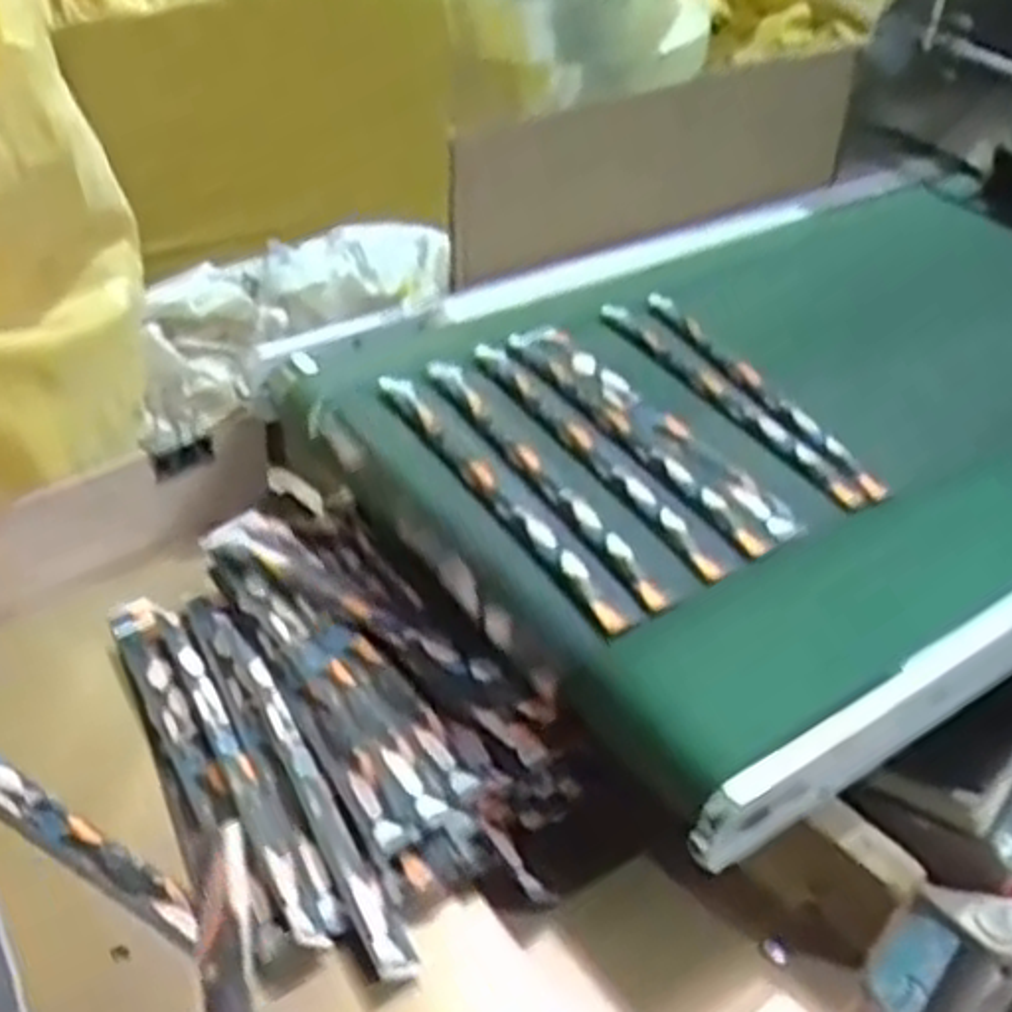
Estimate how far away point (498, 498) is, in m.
0.681
